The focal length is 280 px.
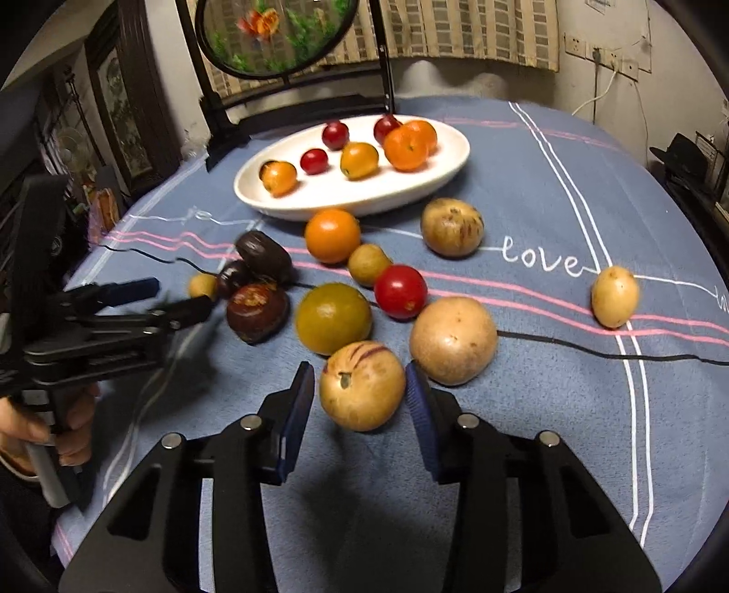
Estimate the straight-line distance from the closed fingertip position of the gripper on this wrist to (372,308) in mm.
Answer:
51

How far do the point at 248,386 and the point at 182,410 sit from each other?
5.3 cm

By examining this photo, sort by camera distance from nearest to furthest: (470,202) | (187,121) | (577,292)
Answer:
(577,292) → (470,202) → (187,121)

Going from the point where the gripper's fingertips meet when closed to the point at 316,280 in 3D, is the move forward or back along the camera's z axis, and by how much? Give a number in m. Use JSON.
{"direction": "forward", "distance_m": 0.064}

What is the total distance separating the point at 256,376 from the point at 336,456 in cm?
6.8

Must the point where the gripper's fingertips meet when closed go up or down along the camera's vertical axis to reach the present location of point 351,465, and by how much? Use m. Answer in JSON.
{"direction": "down", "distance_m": 0.041}

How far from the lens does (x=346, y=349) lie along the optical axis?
0.12 metres

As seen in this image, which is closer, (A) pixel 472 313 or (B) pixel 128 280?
(A) pixel 472 313

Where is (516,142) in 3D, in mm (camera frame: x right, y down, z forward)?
(200, -200, 279)

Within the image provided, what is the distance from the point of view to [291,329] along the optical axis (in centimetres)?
17.2

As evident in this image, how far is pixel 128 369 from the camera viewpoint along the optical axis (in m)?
0.10

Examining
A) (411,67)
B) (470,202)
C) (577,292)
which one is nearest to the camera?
(577,292)

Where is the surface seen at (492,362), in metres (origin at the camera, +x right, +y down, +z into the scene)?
(0.070, 0.034, 0.134)

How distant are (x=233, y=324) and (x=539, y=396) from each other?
181 millimetres

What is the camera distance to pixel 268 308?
16.4 centimetres

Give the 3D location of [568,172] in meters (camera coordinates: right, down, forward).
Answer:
(0.230, -0.140, 0.224)

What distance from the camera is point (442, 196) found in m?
0.23

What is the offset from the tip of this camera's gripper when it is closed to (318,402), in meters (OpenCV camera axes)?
(-0.023, 0.018, 0.009)

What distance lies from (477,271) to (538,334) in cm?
6.0

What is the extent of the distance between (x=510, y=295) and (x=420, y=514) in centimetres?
13.3

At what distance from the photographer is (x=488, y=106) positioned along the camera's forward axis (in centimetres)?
38.0

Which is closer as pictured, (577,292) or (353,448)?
(353,448)

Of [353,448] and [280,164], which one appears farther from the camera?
[280,164]

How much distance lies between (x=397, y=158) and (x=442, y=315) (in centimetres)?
19.0

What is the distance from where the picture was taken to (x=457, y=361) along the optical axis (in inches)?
4.53

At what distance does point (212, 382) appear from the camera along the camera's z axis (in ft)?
0.50

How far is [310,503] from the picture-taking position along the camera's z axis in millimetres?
102
